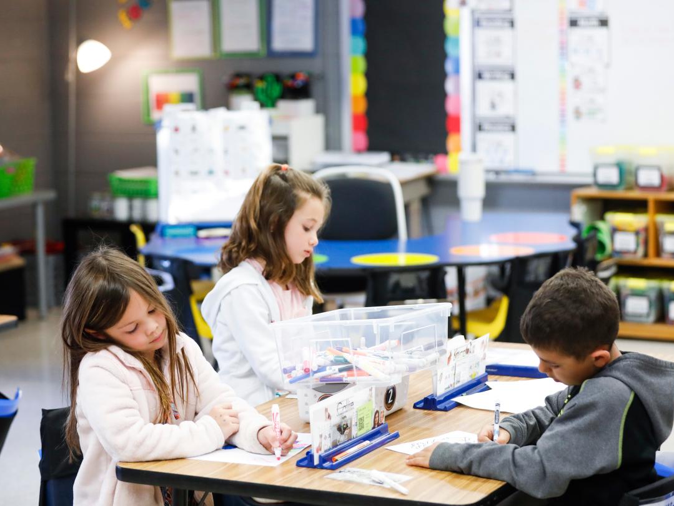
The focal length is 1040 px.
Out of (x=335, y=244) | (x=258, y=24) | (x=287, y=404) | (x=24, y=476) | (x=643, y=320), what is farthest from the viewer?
(x=258, y=24)

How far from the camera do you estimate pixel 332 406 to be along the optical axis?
1814 millimetres

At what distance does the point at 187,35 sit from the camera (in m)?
6.58

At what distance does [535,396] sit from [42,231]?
14.6 ft

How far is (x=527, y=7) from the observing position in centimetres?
571

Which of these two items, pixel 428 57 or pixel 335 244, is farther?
pixel 428 57

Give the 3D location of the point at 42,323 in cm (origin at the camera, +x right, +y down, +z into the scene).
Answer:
(-174, 41, 611)

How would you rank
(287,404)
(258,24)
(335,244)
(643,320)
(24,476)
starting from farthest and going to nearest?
(258,24) → (643,320) → (335,244) → (24,476) → (287,404)

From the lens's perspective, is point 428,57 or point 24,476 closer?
point 24,476

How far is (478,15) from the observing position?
5836 millimetres

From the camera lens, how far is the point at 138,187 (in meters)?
6.26

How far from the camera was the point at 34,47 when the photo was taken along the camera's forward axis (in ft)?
22.4

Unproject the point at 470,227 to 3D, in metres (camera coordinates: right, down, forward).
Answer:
(0.62, -0.12, 4.82)

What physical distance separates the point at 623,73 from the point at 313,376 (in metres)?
4.09

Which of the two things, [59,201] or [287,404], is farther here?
[59,201]

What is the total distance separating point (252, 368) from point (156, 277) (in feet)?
4.37

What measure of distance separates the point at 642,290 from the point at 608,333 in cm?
382

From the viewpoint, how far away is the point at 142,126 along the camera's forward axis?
22.3ft

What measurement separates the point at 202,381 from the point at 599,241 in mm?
3237

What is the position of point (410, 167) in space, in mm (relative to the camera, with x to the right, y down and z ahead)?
(418, -486, 5938)

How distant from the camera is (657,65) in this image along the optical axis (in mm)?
5477

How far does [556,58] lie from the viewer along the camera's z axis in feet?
18.7

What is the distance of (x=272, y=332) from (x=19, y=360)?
3.18m
